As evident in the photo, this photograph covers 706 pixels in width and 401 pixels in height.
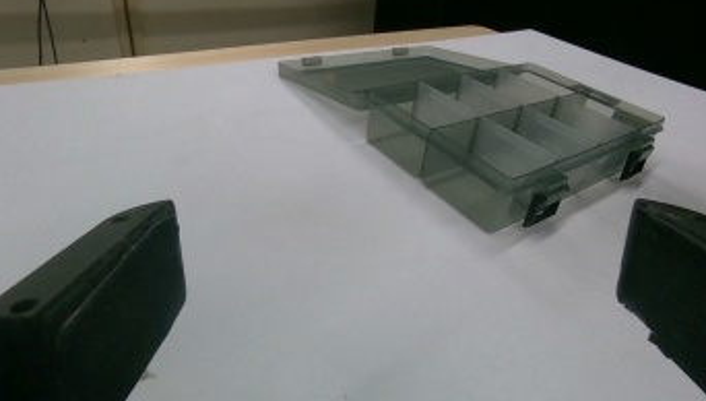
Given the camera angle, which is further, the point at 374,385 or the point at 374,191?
the point at 374,191

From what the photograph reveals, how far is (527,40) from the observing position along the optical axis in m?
0.642

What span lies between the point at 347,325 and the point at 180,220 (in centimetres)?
11.1

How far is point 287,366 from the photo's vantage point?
18.2 centimetres

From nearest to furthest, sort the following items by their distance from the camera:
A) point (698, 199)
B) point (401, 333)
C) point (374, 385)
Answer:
point (374, 385)
point (401, 333)
point (698, 199)

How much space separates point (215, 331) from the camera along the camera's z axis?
7.50 inches

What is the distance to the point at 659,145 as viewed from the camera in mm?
398

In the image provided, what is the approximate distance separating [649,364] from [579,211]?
11.7cm

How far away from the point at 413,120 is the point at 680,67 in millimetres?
929

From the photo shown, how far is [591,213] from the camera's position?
295mm

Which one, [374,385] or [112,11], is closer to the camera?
[374,385]

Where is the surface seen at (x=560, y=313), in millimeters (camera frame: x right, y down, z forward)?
(103, 56, 222)

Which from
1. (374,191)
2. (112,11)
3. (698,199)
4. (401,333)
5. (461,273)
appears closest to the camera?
(401,333)

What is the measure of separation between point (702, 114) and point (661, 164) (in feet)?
0.572

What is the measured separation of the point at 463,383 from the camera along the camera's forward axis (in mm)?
185

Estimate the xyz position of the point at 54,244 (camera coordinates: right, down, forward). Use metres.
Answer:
(-0.145, 0.022, 0.218)

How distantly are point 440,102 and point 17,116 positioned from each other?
299mm

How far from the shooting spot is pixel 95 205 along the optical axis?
0.246m

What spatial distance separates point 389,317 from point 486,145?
0.497 feet

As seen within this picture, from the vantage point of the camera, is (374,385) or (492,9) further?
(492,9)

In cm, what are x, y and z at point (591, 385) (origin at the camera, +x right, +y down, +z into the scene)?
(10.1, 7.8, 19.0)

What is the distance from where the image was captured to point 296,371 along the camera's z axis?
0.592ft

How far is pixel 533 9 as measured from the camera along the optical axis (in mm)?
1209
